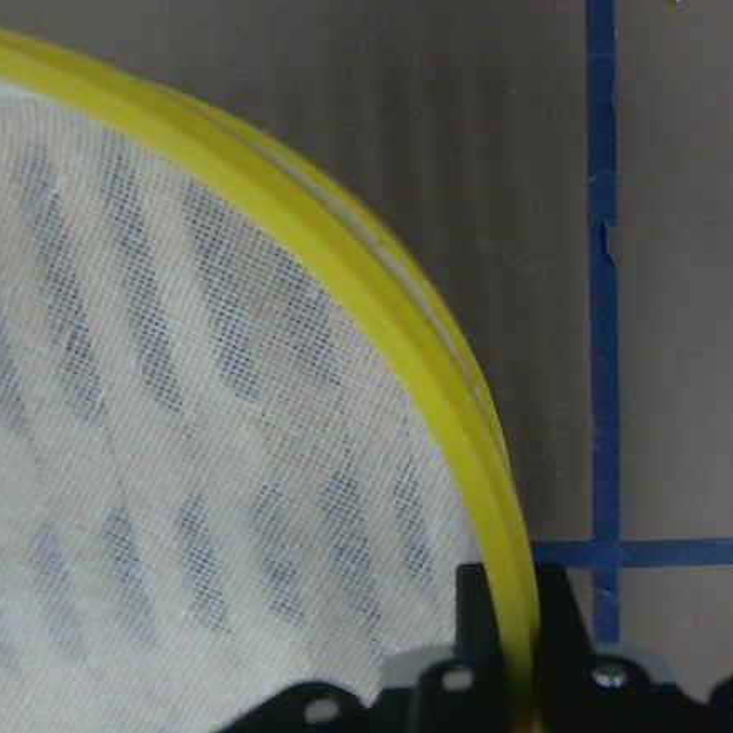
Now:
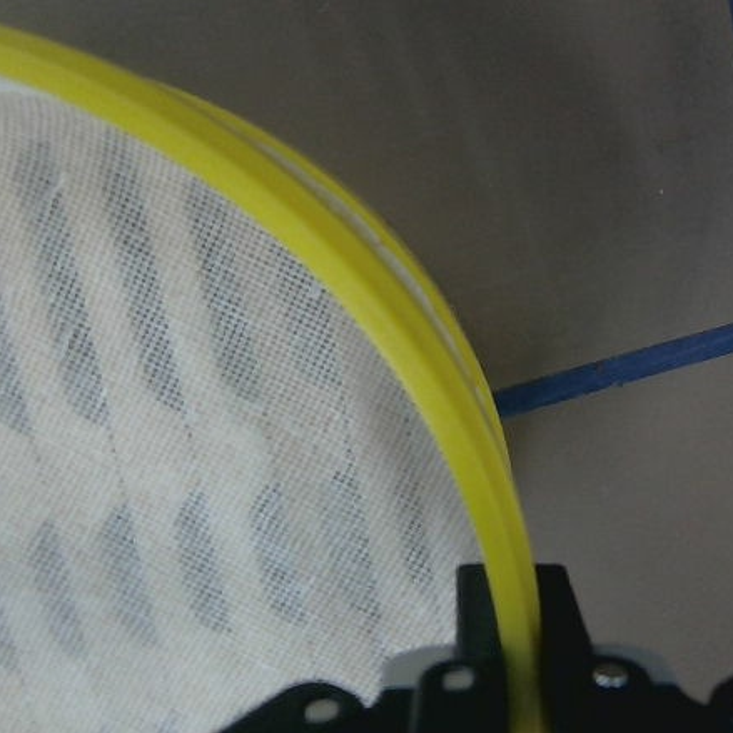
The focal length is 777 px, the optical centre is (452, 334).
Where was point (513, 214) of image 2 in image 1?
out of view
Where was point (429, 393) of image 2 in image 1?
moved
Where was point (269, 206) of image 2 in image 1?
moved
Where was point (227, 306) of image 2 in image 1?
moved
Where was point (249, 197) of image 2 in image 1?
moved
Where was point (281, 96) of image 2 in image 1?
out of view
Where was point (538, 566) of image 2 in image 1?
on the gripper
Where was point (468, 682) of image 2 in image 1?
on the gripper
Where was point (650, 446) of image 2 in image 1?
out of view
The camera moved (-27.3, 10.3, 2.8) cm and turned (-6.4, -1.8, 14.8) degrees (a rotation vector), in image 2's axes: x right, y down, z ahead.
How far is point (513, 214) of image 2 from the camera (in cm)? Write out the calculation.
In image 1: out of view, so can't triangulate
Depth by eye ≈ 25.4 cm
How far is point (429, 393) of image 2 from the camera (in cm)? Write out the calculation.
In image 1: it moved, so can't triangulate
Depth by eye ≈ 11.9 cm
